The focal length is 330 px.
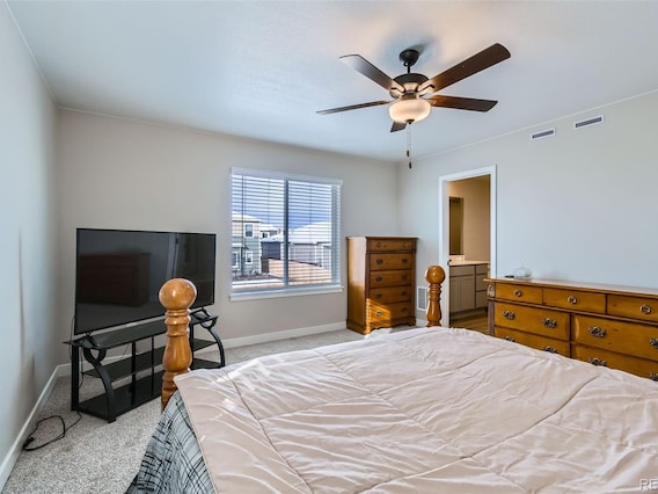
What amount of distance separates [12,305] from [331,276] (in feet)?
11.5

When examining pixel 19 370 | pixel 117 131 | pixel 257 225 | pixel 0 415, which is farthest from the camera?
pixel 257 225

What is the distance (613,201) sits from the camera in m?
2.99

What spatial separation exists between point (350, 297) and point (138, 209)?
2.96m

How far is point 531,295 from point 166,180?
402cm

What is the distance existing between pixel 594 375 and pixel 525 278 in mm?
2303

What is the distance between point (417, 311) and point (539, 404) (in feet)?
13.3

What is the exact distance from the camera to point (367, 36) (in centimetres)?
207

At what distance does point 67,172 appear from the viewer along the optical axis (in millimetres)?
3375

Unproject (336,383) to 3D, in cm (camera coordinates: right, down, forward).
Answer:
(3, 54, 131)

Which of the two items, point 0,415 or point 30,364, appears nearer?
point 0,415

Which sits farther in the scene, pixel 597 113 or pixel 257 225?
pixel 257 225

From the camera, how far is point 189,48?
2267 millimetres

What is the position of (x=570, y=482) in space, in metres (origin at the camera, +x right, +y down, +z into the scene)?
(0.55, 0.54, 0.73)

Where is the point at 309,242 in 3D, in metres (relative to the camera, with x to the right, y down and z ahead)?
(-0.27, -0.06, 4.79)

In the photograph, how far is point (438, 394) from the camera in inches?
47.0

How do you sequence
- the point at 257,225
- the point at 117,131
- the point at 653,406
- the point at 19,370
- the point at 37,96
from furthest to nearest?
the point at 257,225, the point at 117,131, the point at 37,96, the point at 19,370, the point at 653,406

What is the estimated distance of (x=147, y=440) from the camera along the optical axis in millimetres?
2300

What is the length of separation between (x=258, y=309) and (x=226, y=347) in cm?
59

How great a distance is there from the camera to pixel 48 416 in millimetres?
2624

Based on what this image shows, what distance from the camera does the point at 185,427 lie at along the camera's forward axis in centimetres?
107

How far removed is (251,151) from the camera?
4.30 metres

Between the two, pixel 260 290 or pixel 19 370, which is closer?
pixel 19 370
